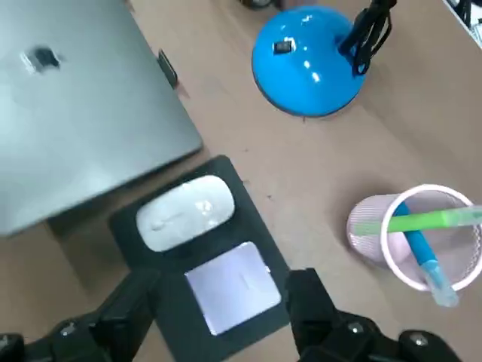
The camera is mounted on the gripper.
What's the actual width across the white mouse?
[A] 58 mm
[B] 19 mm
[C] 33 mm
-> A
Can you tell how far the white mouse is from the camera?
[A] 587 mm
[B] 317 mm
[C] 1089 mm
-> B
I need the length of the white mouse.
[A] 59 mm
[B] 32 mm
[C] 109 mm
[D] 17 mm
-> C
